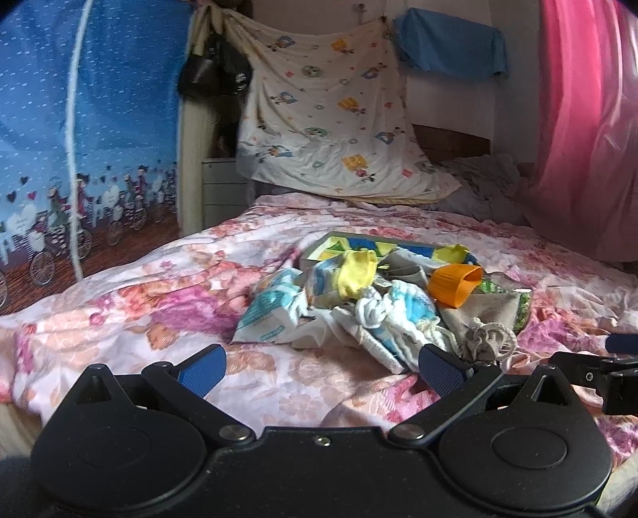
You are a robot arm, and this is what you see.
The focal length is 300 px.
The photo places the orange cup at 455,285 at a depth of 13.1 inches.
In this photo, of the bed at 120,311 and the yellow sock at 357,273, the more distant one is the yellow sock.
The spot at pixel 151,372 has a depth from the camera of 3.3 inches.
In this image, the depth of the pale blue packet at 271,315 is roughly 11.4 inches.
In camera coordinates, the grey drawstring pouch at 479,323 has a depth of 10.9 inches.
The yellow sock at 357,273 lies at a distance from the spot at pixel 297,130 of about 50.3 inches.
Given the spot at pixel 250,329 and the spot at pixel 275,150, the farther one from the lens is the spot at pixel 275,150.
